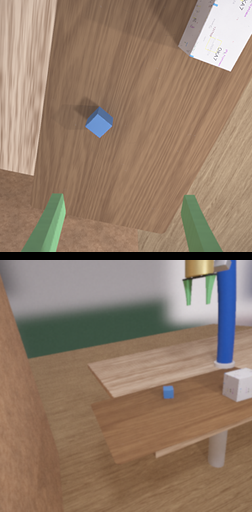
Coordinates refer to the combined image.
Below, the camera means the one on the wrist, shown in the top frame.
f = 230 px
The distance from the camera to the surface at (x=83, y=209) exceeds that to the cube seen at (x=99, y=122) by 5.8 inches.
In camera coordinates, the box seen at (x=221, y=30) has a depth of 11.5 inches.
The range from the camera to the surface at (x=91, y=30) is 14.5 inches.
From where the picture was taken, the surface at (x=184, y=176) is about 19.8 inches away.
